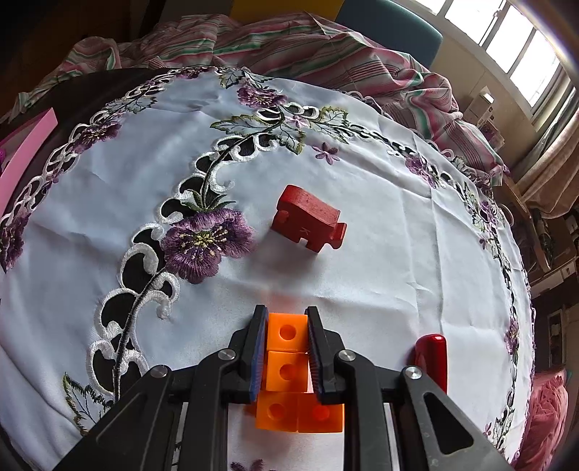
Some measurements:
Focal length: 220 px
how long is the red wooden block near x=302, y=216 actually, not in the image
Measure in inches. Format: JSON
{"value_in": 1.8}

